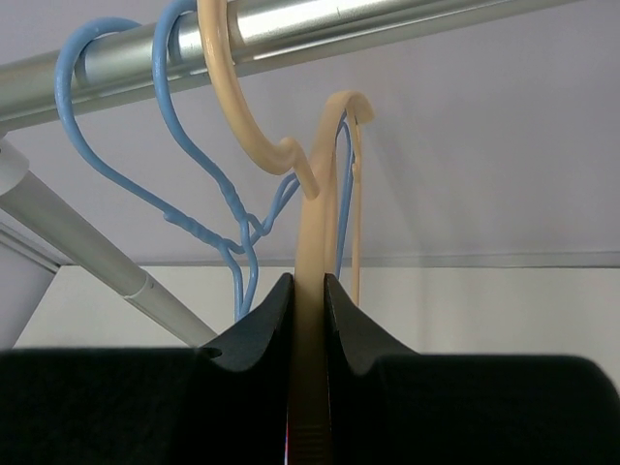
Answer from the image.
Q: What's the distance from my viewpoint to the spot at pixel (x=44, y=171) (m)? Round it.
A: approx. 0.58m
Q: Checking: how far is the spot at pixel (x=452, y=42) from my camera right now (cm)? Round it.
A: approx. 33cm
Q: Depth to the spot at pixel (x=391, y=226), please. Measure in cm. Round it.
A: approx. 56cm
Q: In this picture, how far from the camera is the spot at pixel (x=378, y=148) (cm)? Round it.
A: approx. 44cm
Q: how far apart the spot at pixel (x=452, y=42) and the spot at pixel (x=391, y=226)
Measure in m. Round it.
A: approx. 0.28m
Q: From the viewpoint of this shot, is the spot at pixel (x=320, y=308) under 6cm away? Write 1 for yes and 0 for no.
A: 0
